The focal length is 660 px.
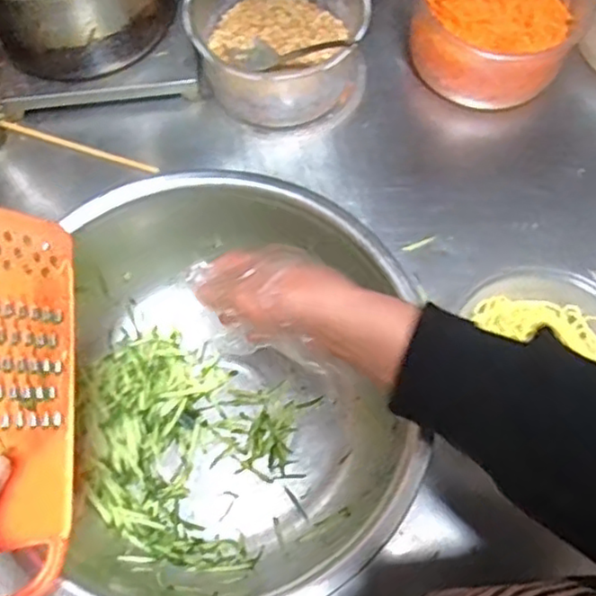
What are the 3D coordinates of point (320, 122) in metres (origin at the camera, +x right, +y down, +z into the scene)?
(0.024, -0.186, 0.698)

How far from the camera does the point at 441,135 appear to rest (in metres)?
0.709

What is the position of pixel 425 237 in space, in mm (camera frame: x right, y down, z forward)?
(124, -59, 646)

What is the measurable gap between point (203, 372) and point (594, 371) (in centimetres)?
33.0

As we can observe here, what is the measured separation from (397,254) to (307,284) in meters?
0.248

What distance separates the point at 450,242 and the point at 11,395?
42.4 centimetres

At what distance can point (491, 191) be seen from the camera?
689mm

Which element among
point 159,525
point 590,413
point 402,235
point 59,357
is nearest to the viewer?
point 590,413

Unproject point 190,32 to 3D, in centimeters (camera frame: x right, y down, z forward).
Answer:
(-10.4, -25.6, 63.1)

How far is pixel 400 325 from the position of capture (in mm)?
396

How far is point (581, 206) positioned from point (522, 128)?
105 mm

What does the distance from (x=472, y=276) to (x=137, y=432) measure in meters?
0.331

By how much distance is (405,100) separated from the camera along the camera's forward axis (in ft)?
2.357

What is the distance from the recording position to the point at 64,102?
71.3 centimetres

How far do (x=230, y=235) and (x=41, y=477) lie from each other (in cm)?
27.5

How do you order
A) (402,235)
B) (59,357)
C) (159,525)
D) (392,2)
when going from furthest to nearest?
(392,2) > (402,235) > (159,525) > (59,357)

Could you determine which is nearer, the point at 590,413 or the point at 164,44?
the point at 590,413

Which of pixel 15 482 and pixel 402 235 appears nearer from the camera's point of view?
pixel 15 482

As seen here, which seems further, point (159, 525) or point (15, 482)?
point (159, 525)

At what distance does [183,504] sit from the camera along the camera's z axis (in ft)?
1.829

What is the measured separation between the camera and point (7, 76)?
71.1 cm

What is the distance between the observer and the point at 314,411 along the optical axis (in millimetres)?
586

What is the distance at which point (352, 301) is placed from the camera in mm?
404
